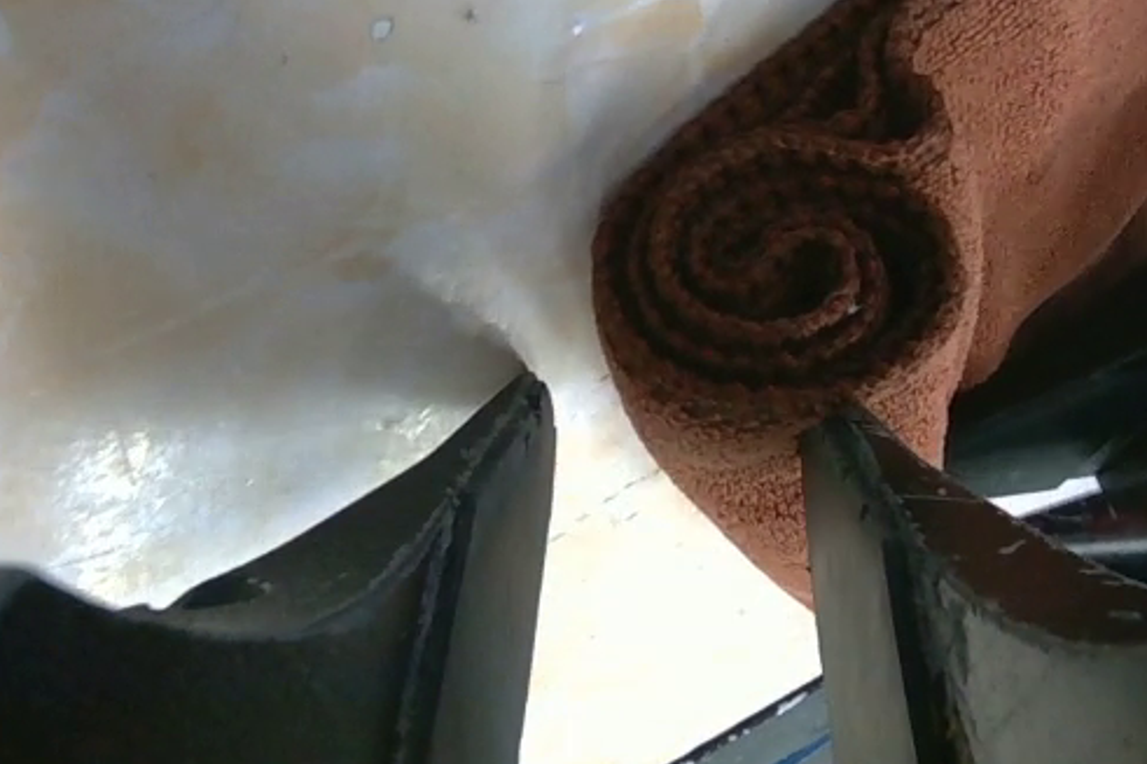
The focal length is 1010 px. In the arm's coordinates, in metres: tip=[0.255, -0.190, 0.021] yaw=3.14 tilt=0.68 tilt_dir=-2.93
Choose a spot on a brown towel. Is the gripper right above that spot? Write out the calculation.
Brown towel: pixel (1024, 101)
Spot straight below the gripper: (673, 401)
Gap right in the image ≈ 0.068 m
Gap up in the image ≈ 0.027 m
Image right, in the arm's axes = (cos(yaw), sin(yaw)) = (cos(3.14), sin(3.14)) = (-1.000, 0.002)
Image up, in the arm's axes = (-sin(yaw), cos(yaw)) = (-0.002, -1.000)
Move = gap right · image right + gap up · image up = 0.068 · (-1.000, 0.002) + 0.027 · (-0.002, -1.000) = (-0.068, -0.027) m
New position = tip + move = (0.255, -0.190) + (-0.068, -0.027) = (0.187, -0.217) m
Length of the move = √((-0.068)² + (-0.027)²) = 0.073 m
Lined up (within 0.02 m)? 0.073 ≥ 0.02, so no
